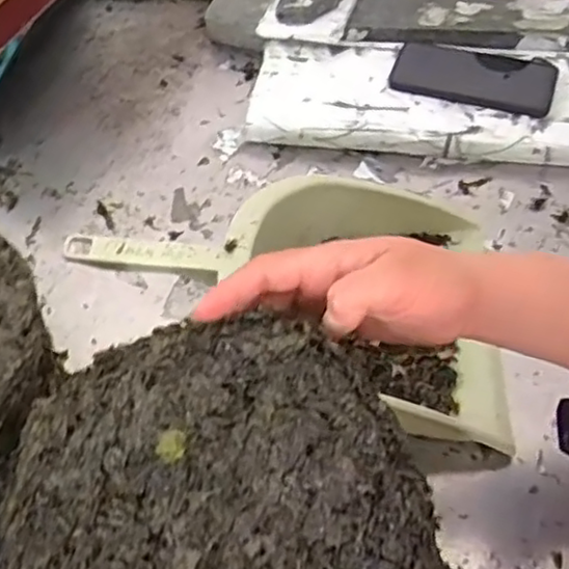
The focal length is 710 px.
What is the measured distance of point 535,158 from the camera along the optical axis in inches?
28.85

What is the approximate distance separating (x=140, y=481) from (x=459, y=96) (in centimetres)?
57.4

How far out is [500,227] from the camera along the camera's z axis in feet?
2.26

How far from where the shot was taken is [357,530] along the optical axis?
322 millimetres

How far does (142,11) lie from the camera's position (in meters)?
0.97

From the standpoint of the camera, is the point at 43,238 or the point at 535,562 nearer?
the point at 535,562

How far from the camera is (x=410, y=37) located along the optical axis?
829 mm

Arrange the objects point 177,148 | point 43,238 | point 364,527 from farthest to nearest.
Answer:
point 177,148 > point 43,238 > point 364,527

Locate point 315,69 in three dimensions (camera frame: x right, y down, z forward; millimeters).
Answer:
(36, -254, 817)

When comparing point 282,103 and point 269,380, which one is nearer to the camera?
point 269,380

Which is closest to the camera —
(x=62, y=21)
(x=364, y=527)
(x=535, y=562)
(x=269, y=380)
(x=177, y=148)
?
(x=364, y=527)

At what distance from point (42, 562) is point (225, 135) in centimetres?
54.9

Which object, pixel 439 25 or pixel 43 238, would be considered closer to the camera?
pixel 43 238

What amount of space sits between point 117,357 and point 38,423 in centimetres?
5.1

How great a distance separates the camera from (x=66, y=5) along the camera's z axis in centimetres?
101.8

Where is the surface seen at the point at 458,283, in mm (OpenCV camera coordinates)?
(87, -1, 362)

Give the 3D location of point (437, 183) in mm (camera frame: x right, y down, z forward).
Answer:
(159, -106, 739)

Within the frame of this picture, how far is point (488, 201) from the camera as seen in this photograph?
716 mm

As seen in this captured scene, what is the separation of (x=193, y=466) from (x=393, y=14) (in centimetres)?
68.5

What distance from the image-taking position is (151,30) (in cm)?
94.0

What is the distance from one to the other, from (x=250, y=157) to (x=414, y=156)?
177mm

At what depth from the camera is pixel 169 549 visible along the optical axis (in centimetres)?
32.9

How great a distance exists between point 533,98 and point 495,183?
10.8 cm
